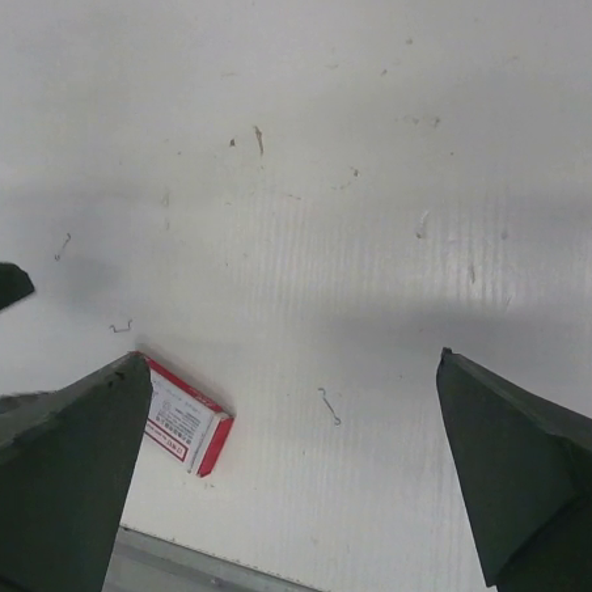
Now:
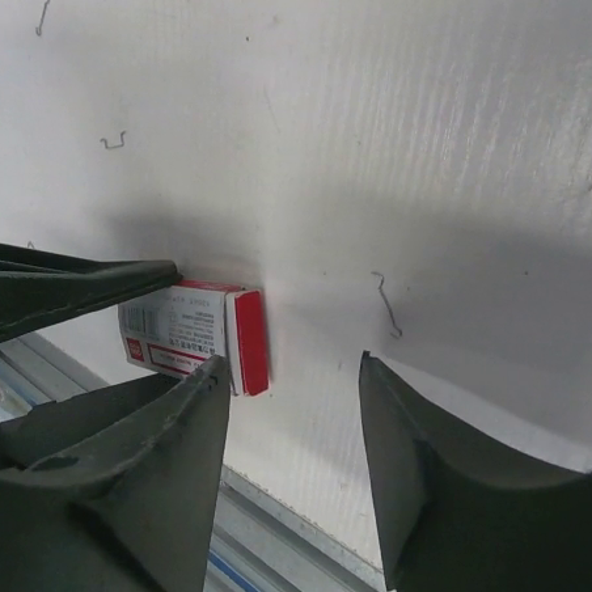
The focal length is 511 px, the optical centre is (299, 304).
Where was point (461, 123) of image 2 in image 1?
[355, 303]
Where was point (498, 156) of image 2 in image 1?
[376, 317]
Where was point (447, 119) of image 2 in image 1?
[347, 301]
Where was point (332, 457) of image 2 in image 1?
[304, 521]
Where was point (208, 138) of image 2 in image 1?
[199, 319]
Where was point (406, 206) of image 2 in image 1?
[332, 347]
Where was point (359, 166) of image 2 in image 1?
[302, 329]
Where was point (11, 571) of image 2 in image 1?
on the gripper
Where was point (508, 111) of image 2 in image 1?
[377, 296]
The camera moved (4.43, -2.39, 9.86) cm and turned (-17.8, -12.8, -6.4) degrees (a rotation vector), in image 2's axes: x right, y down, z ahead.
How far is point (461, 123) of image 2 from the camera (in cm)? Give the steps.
Match in image 1: (355, 303)
Lens distortion: small
With the camera's turn undone = (355, 303) rotated by (17.8, 12.8, 6.4) degrees = (492, 148)
Shift in x = 492 - 461 = 31 px
Pixels from centre = 492 - 299 = 193 px
Depth = (focal length · move right - pixels from centre · move ahead) / shift = (511 · 4.43 - 193 · 9.86) / 31 = (2263.73 - 1902.98) / 31 = 360.75 / 31 = 11.6 cm
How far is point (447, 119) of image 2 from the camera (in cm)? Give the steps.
Match in image 1: (347, 301)
Lens distortion: small
With the camera's turn undone = (347, 301) rotated by (17.8, 12.8, 6.4) degrees = (483, 145)
Shift in x = 483 - 447 = 36 px
Pixels from centre = 483 - 299 = 184 px
Depth = (focal length · move right - pixels from centre · move ahead) / shift = (511 · 4.43 - 184 · 9.86) / 36 = (2263.73 - 1814.24) / 36 = 449.49 / 36 = 12.5 cm
